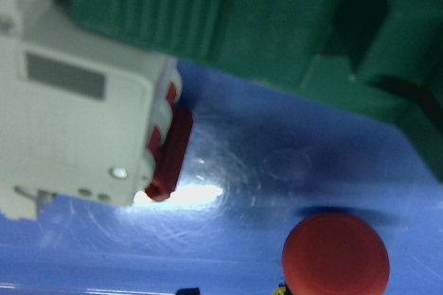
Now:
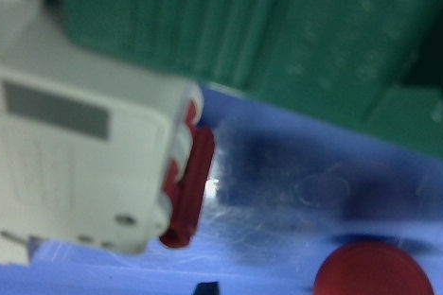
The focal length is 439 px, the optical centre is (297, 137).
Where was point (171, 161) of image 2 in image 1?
[154, 126]
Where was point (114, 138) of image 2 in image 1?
[109, 98]
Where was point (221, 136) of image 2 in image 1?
[198, 115]
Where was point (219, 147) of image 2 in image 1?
[197, 126]
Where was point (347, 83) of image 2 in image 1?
[282, 54]
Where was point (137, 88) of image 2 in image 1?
[126, 60]
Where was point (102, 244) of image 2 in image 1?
[98, 196]
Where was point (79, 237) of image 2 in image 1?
[79, 190]
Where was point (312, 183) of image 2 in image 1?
[279, 158]
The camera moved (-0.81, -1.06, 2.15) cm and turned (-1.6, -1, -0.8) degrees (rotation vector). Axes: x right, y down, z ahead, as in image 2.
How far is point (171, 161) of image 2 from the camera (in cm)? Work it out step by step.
Match in image 1: (154, 126)
Lens distortion: small
Corrected for the turn = (154, 126) rotated by (1.6, 1, 0.8) degrees = (163, 112)
Disparity in y = 112 - 161 = -49 px
Pixels from centre = 112 - 137 = -25 px
Depth = (focal length · move down - pixels from centre · move ahead) / disparity = (439 · (-1.06) - (-25) · 2.15) / (-49) = (-465.34 - (-53.75)) / (-49) = -411.59 / (-49) = 8.4 cm
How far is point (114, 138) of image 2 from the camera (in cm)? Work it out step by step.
Match in image 1: (109, 98)
Lens distortion: small
Corrected for the turn = (109, 98) rotated by (1.6, 1, 0.8) degrees = (118, 83)
Disparity in y = 83 - 138 = -55 px
Pixels from centre = 83 - 137 = -54 px
Depth = (focal length · move down - pixels from centre · move ahead) / disparity = (439 · (-1.06) - (-54) · 2.15) / (-55) = (-465.34 - (-116.1)) / (-55) = -349.24 / (-55) = 6.3 cm
